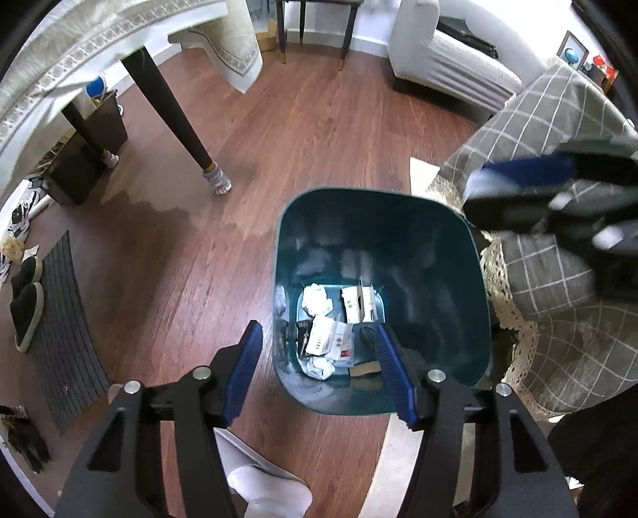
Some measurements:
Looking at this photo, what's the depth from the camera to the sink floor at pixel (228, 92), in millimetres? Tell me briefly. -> I can't spot any sink floor.
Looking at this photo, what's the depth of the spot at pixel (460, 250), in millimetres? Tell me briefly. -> The depth is 265 mm.
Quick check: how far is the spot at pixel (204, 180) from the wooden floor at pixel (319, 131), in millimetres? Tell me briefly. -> Straight line: 389 mm.
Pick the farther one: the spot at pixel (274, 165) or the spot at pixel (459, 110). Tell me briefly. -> My answer is the spot at pixel (459, 110).
